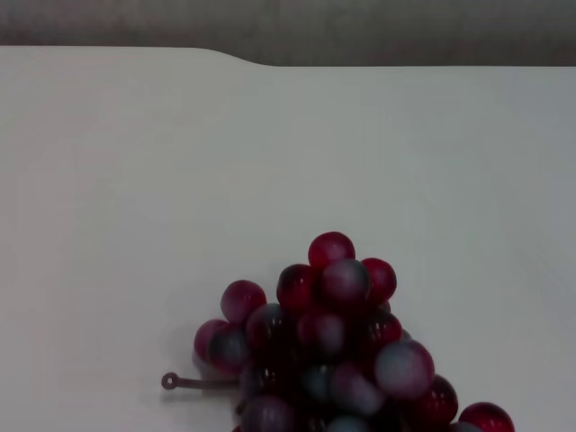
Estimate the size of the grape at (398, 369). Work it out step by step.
Real size ~ 1.8 cm
Endpoints: (374, 369), (434, 369)
Size in pixels = 434 - 374 = 60 px
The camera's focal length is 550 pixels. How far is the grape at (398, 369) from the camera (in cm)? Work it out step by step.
Depth = focal length * real size / size in pixels = 550 * 1.8 / 60 = 16.5 cm
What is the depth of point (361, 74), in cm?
39.3
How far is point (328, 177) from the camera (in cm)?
30.8
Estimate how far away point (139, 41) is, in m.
0.40
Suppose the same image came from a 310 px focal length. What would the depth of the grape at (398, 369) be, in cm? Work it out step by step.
Depth = focal length * real size / size in pixels = 310 * 1.8 / 60 = 9.3 cm
